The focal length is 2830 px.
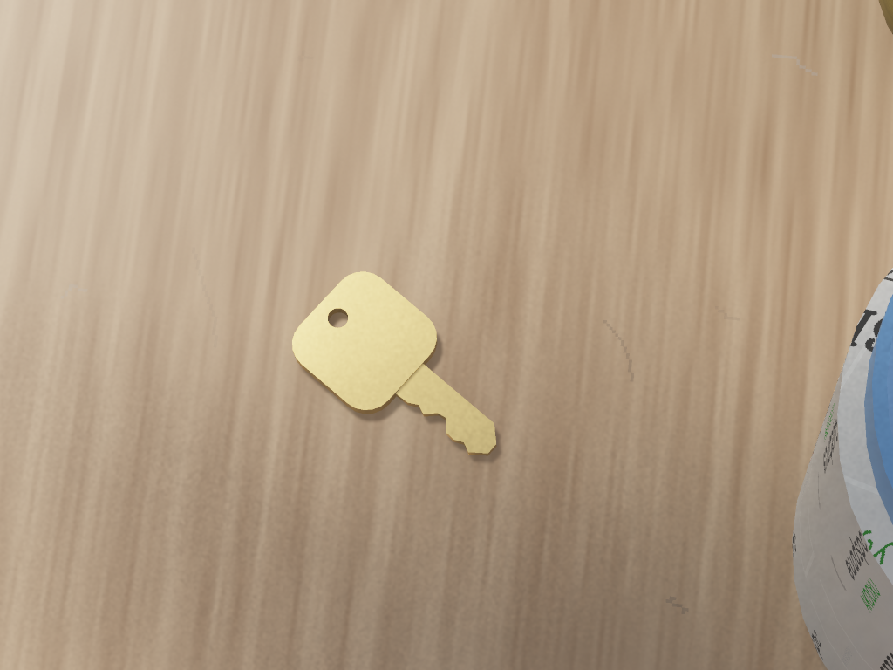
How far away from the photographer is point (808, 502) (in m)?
0.497

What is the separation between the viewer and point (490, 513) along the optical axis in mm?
540

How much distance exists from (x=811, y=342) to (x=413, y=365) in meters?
0.077

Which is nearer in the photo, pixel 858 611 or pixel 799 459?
pixel 858 611

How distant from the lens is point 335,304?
1.806 ft

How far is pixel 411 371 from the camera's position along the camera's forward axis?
546mm

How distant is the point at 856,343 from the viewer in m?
0.450

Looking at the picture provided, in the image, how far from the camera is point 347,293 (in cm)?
55.1

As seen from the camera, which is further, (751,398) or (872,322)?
(751,398)

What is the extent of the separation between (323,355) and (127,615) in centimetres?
6.2

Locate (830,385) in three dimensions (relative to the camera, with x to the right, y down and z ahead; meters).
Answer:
(0.074, 0.010, 0.545)

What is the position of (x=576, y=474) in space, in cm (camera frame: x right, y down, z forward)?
(2.5, 2.7, 54.2)

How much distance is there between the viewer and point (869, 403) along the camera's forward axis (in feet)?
1.424

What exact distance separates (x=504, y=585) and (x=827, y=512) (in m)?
0.086

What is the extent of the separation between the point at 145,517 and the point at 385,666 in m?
0.055

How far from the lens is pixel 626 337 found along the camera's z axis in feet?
1.803

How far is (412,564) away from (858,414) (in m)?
0.121

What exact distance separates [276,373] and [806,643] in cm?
11.4

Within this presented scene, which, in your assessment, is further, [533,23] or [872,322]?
[533,23]

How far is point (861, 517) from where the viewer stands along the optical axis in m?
0.442

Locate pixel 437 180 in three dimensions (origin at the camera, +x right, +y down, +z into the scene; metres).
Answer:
(-0.002, -0.031, 0.561)
